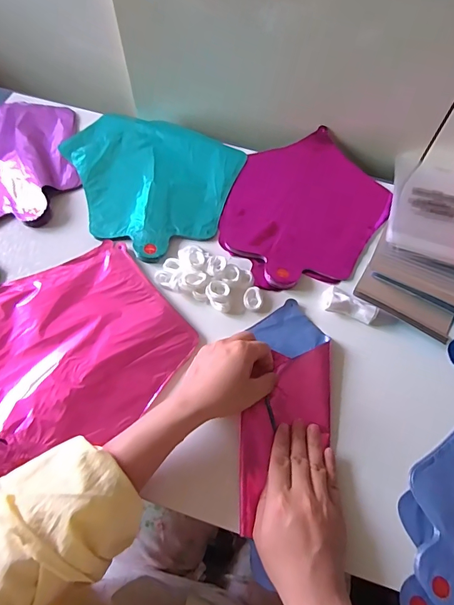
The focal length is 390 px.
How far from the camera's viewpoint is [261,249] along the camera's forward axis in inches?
19.89

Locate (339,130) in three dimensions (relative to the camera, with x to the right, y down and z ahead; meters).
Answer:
(0.191, -0.292, 0.671)

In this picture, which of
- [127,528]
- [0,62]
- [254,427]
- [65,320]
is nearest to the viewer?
[127,528]

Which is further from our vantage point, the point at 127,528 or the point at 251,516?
the point at 251,516

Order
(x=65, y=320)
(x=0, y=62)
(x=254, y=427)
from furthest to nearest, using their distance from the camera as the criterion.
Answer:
(x=0, y=62) > (x=65, y=320) > (x=254, y=427)

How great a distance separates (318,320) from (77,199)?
1.185 ft

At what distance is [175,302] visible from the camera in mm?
467

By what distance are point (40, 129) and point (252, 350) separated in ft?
1.588

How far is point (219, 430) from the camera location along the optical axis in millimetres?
407

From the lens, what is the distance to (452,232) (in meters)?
0.515

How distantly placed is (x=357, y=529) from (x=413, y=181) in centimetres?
46.1

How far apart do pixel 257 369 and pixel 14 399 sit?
0.836ft

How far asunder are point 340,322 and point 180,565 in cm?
36.2

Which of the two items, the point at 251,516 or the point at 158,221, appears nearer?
the point at 251,516

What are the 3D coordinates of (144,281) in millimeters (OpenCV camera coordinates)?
(-100, -25, 479)

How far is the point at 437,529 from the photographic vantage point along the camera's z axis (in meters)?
0.368

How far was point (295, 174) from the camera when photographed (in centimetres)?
55.5

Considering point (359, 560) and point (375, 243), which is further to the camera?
point (375, 243)

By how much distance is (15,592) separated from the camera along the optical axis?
0.281 metres

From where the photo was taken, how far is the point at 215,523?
0.381m

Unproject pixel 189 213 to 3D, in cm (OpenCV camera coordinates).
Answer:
(-5.0, -12.0, 52.9)

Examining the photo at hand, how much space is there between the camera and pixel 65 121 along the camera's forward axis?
0.613 metres

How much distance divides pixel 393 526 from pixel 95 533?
0.285 m
